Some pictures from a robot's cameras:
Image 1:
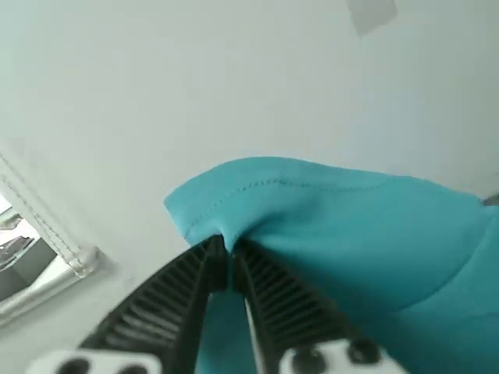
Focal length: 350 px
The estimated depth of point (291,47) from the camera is 19.1 inches.
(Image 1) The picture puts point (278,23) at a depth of 18.7 inches.
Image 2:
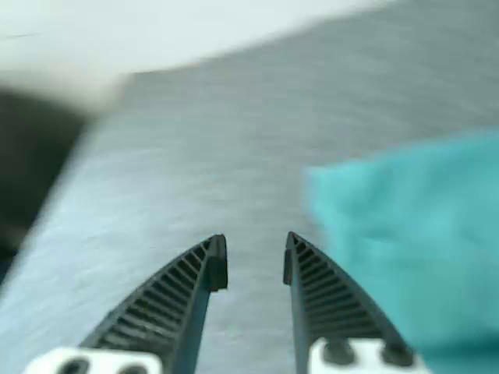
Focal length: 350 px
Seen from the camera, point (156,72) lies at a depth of 23.1 inches.
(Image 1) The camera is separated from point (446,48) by 19.3 inches.
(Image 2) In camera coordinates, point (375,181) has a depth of 10.3 inches.
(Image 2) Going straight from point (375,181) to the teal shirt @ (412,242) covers 2.0 inches.
